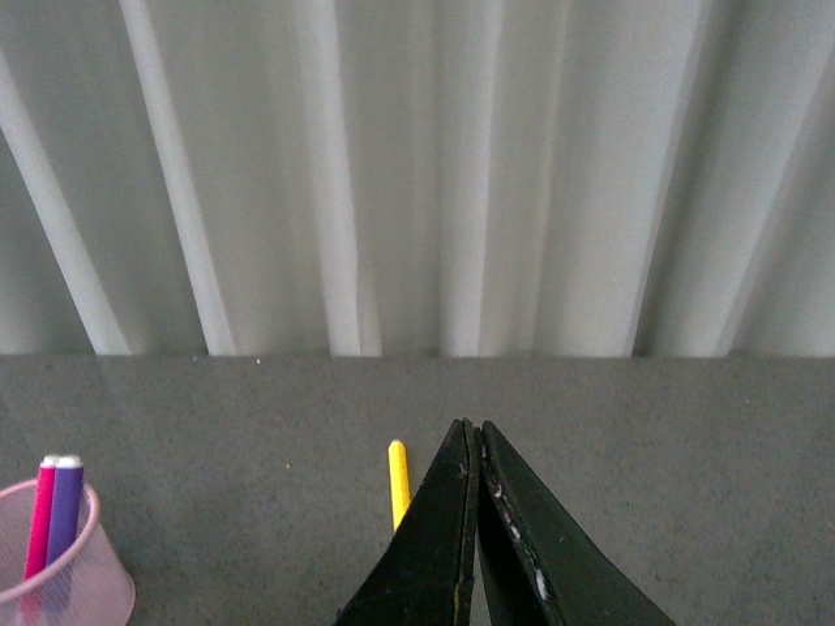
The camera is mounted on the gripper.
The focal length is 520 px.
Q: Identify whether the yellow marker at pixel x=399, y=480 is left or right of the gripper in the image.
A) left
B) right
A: A)
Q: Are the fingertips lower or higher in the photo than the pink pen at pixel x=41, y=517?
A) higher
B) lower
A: A)
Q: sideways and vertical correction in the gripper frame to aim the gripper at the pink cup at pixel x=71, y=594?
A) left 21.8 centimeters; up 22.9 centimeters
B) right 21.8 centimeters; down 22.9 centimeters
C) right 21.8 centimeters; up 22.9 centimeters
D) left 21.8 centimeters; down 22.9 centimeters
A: D)
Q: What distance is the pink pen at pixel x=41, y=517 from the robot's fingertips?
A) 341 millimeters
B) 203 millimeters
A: A)
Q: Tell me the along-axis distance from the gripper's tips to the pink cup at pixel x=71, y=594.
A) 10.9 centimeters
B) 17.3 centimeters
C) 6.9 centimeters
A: A)
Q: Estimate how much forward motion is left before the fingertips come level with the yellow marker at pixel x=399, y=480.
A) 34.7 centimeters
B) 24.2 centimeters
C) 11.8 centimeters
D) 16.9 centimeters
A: B)
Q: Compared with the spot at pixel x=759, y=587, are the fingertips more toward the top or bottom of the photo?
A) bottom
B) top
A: B)
